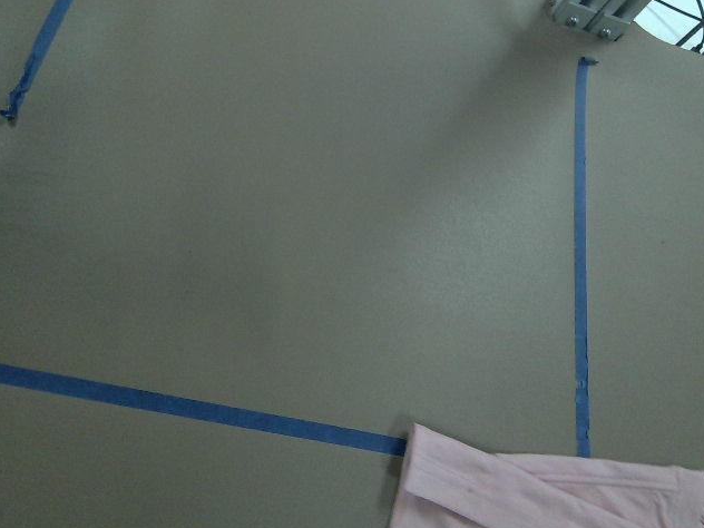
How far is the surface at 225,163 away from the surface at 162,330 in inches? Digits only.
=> 4.6
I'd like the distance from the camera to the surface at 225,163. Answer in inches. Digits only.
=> 13.6
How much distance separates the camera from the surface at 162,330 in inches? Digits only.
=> 11.8
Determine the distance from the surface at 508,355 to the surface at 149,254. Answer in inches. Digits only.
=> 9.3
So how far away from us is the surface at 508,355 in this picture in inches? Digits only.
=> 13.5
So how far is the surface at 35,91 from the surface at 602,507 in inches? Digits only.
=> 17.5
